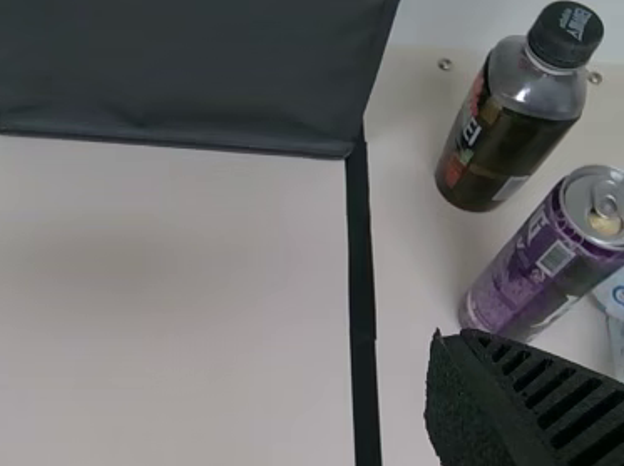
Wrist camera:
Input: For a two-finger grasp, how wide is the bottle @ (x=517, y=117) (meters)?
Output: about 0.069 meters
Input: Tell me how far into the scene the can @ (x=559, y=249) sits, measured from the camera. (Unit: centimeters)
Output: about 36.1 centimeters
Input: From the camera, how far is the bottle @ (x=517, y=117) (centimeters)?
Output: about 42.9 centimeters
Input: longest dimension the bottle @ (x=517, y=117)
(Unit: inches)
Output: about 6.6 inches
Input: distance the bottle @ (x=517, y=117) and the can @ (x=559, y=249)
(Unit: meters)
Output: about 0.116 meters
